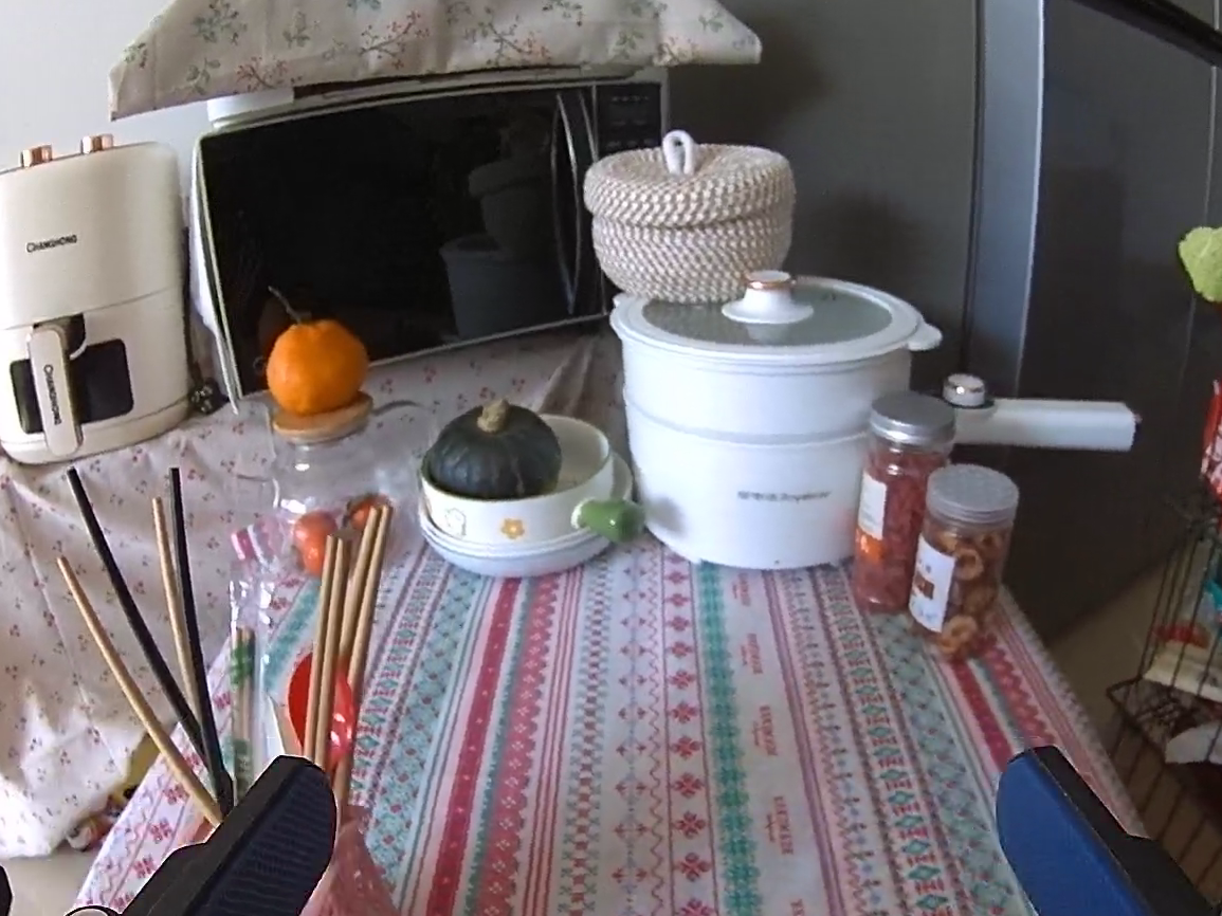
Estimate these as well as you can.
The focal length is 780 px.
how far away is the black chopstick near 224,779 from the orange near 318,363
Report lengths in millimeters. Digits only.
362
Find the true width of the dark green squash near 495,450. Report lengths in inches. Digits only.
4
